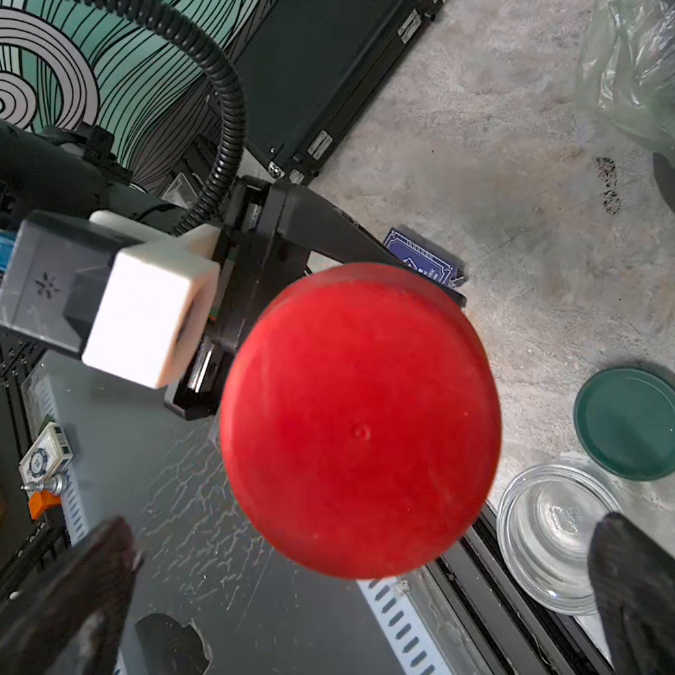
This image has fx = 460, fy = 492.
- fingertip move to the red lid @ (360, 405): right: 0.1cm, then up: 2.3cm, then forward: 1.2cm
- left or right from the gripper to the green lid @ (629, 411): right
- gripper approach offset of the green lid @ (629, 411): 22.3cm
